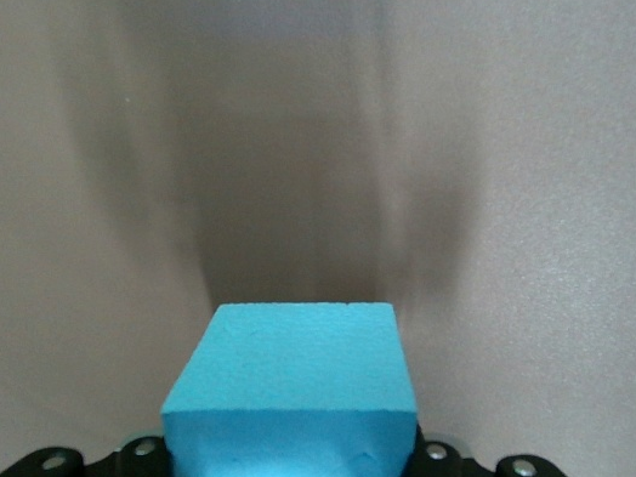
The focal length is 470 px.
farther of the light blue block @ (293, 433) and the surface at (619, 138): surface at (619, 138)
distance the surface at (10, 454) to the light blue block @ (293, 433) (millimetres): 225
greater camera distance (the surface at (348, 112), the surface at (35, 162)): surface at (35, 162)
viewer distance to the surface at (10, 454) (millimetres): 250
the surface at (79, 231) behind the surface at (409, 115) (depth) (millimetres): 45
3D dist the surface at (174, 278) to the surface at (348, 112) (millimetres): 97
